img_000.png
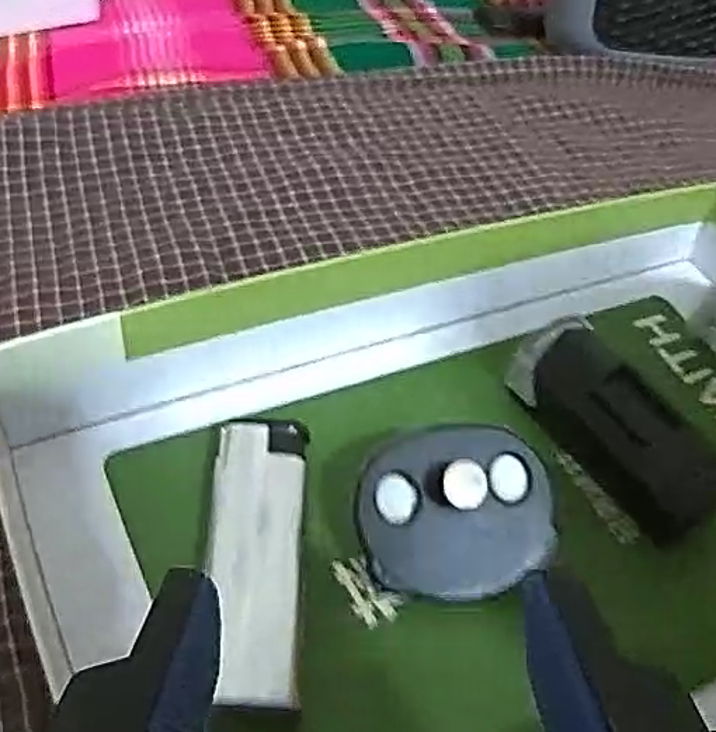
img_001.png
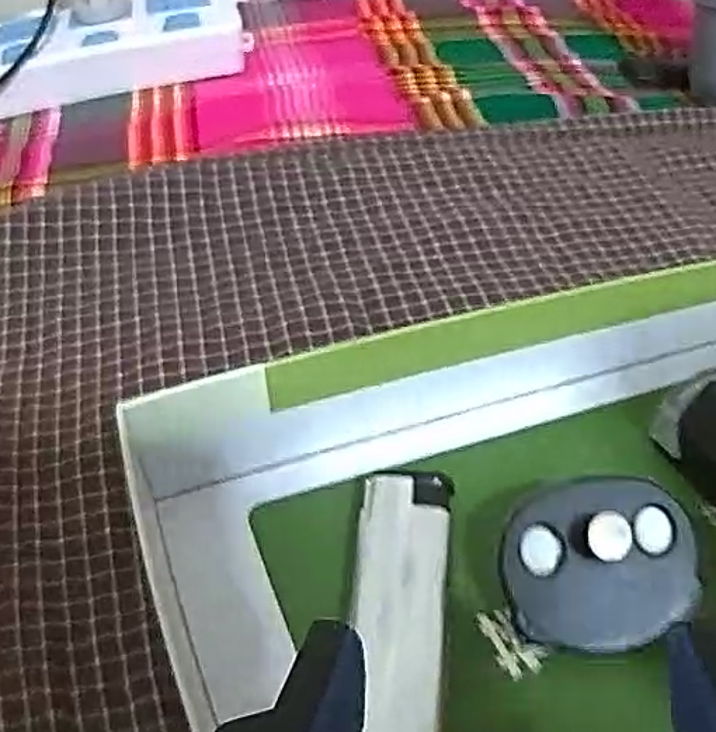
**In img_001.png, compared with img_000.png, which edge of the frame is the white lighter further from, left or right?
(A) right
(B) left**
(B) left

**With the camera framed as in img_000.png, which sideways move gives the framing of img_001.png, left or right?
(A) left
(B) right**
(A) left

